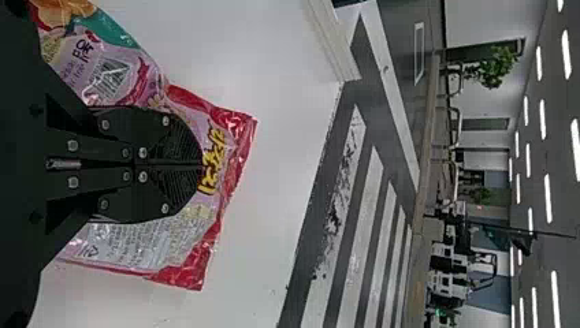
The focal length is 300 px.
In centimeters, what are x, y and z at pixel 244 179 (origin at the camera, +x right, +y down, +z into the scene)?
(-6.3, 2.1, 37.4)

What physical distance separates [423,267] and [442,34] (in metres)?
6.972

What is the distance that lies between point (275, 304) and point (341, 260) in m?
2.405

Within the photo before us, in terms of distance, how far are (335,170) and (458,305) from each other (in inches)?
342.14

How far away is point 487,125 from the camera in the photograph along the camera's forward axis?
40.389ft

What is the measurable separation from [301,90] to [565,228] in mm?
7805

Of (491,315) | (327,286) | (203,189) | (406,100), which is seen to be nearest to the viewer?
(203,189)

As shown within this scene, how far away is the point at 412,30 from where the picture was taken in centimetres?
523.5

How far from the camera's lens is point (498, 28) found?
28.352ft

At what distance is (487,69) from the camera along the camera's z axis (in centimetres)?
724.3

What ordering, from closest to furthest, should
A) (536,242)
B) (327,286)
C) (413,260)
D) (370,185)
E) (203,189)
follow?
(203,189), (327,286), (370,185), (413,260), (536,242)

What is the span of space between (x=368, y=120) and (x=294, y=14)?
9.462 feet

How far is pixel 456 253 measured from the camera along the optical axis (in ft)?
28.855

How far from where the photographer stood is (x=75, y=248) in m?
0.169

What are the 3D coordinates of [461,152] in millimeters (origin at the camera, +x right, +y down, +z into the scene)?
(7834, -487, 13868)

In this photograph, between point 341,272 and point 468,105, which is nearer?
point 341,272

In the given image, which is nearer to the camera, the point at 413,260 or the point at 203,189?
the point at 203,189

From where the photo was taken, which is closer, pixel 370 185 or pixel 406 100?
pixel 370 185

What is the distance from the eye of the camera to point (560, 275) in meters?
6.155

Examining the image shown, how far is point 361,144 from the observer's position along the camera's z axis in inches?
120.86

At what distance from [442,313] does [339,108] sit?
297.91 inches

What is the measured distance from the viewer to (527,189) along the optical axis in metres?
9.496

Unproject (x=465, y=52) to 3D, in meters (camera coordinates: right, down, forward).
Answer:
(5.387, -3.475, 9.282)
